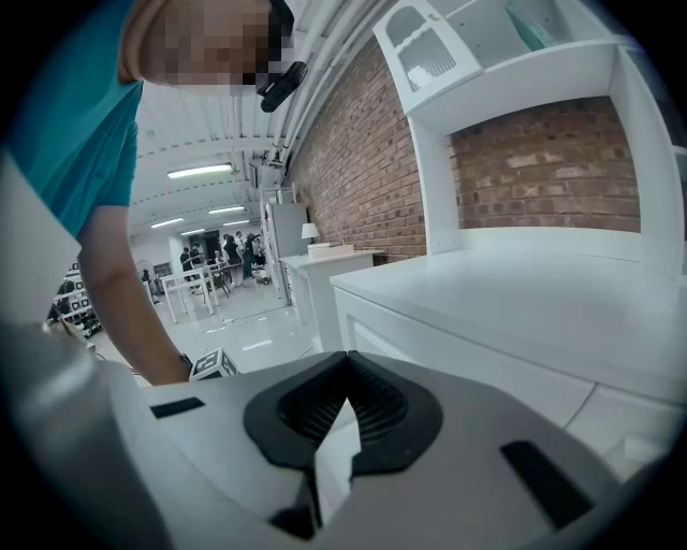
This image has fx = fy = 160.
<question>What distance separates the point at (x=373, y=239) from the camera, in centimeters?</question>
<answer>124.9 centimeters</answer>
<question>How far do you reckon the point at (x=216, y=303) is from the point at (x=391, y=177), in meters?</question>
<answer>3.700 meters</answer>
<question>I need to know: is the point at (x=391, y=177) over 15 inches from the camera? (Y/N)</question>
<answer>Y</answer>
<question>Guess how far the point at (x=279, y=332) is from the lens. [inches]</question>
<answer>63.7 inches</answer>
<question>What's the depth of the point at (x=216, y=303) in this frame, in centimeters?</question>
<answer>279.2 centimeters</answer>
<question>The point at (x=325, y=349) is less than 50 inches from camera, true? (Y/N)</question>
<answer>Y</answer>
